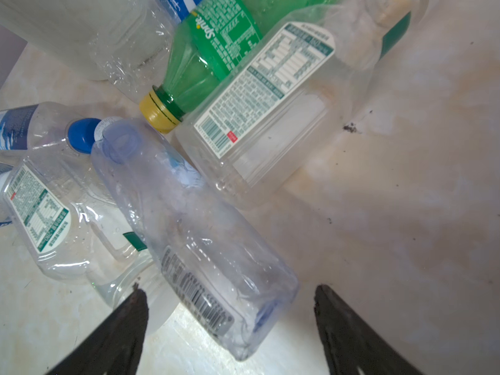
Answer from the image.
[request] If you set aside whichever of the blue label at <8, 129> and the bottle at <252, 297> is farther from the camera, is the blue label at <8, 129> what remains?
[reply] no
[request] A pointer held at the blue label at <8, 129> should indicate the bottle at <252, 297>. Which way in the image does it aim horizontally, left or right?
[reply] right
[request] To push the blue label at <8, 129> closer to the bottle at <252, 297>, which way in the camera image should the gripper shove it, left or right?
[reply] right
[request] Suppose a depth sensor read the blue label at <8, 129> as exactly as far away as the bottle at <252, 297>, and the reading for the bottle at <252, 297> was accurate. Was the reading for the blue label at <8, 129> too high or too low?
[reply] too low
